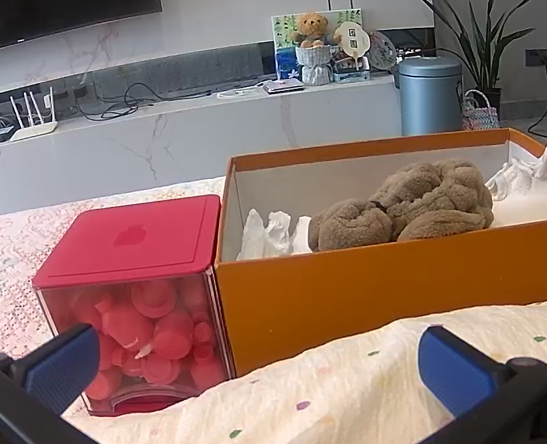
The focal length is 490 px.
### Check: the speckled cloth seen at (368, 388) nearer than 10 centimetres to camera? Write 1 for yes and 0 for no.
0

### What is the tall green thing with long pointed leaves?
It is a potted plant.

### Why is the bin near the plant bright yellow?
The bin near the plant is not yellow; it is blue-grey.

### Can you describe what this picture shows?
A gripper's two blue-padded fingers are in front of a clear-sided container with a red lid and an open box holding a fluffy brown item, with a marble-look ledge behind them.

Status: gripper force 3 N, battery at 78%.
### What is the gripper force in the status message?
The gripper force is 3 N.

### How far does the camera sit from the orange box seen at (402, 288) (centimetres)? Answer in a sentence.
The camera is 29 centimetres from the orange box seen at (402, 288).

